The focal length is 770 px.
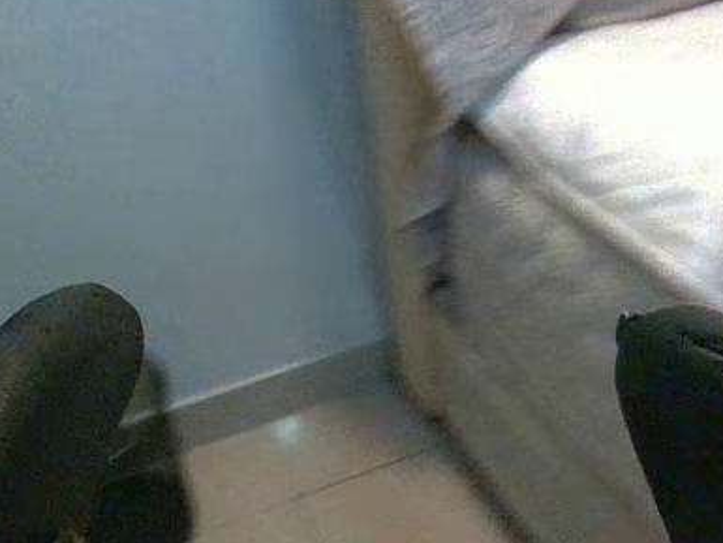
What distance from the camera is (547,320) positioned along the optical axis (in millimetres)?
827

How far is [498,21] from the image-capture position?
32.71 inches

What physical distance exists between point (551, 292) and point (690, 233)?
0.648 ft

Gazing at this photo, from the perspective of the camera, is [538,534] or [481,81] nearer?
[481,81]

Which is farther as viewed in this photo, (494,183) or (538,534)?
(538,534)

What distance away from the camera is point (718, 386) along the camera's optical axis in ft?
0.268

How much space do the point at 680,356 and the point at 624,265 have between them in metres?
0.624

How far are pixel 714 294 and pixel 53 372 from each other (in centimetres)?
59.8

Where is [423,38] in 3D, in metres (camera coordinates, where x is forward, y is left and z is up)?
(0.806, -0.064, 0.242)

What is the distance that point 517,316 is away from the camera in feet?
2.904

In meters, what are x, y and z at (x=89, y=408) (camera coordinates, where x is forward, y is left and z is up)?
(0.083, 0.030, -0.015)

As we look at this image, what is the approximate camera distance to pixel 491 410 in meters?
1.032

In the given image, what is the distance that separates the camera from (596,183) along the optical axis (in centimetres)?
72.4

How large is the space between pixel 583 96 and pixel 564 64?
77 mm

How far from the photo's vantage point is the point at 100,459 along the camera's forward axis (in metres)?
0.088

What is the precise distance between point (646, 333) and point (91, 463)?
0.068 m

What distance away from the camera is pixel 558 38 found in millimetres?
915

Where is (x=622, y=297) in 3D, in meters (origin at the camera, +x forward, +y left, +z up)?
(0.694, -0.230, -0.023)

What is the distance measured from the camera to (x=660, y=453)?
9.3 centimetres

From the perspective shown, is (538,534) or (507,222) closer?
(507,222)

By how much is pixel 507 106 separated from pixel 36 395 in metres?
0.821
